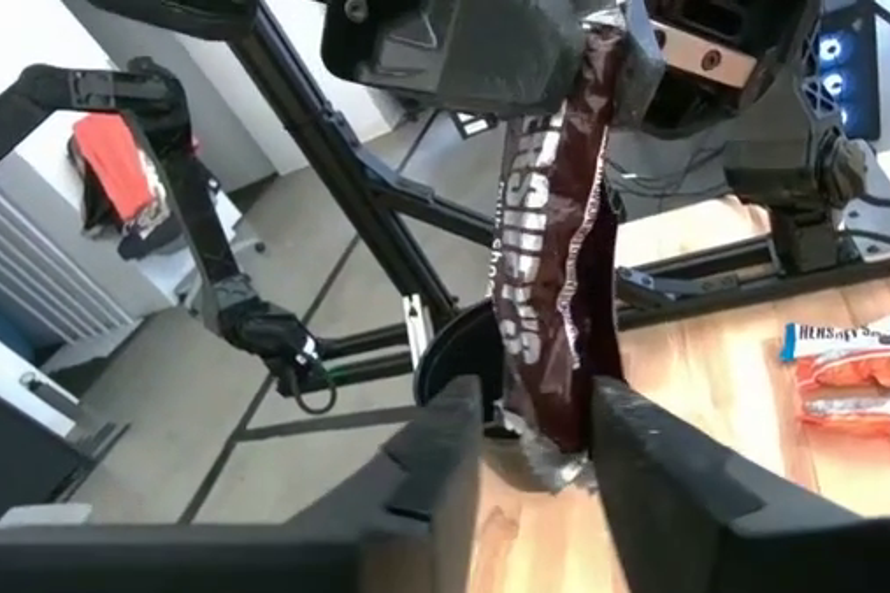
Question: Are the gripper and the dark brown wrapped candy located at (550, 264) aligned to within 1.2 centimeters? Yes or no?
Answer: No.

